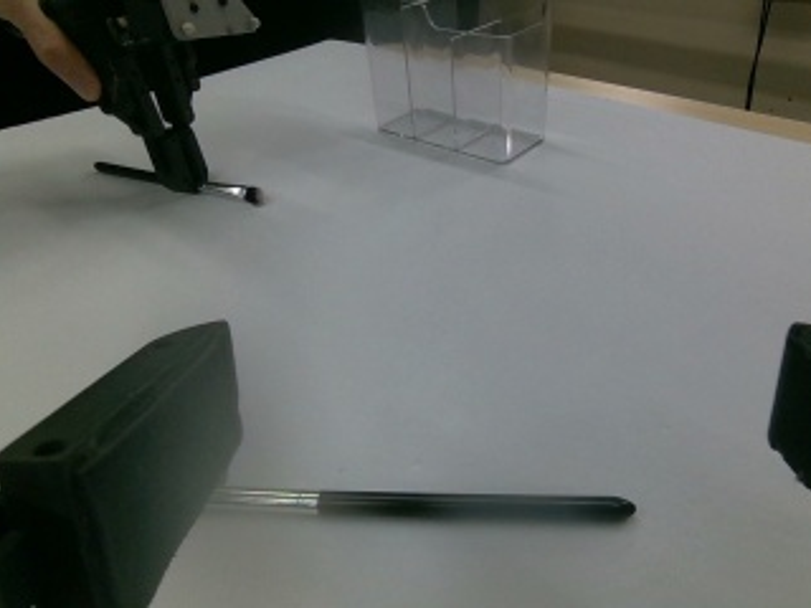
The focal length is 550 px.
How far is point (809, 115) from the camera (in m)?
1.306
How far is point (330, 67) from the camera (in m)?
0.597
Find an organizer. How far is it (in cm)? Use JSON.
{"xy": [459, 51], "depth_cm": 35.7}
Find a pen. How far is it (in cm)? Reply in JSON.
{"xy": [325, 500], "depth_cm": 18.7}
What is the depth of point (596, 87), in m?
0.570
